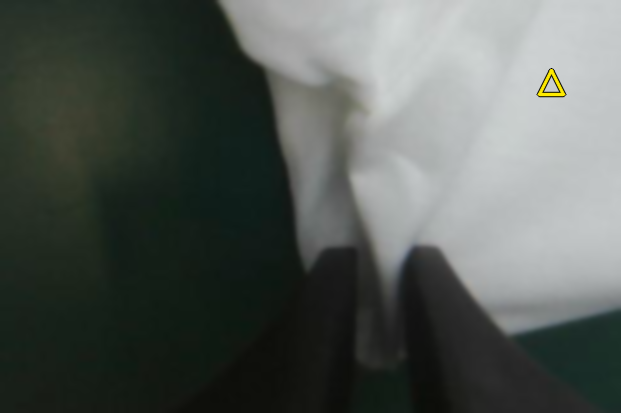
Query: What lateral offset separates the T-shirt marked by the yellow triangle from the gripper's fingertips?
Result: Just about 2.9 centimetres right.
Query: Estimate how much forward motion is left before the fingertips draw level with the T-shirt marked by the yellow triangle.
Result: Close to 0.7 centimetres.
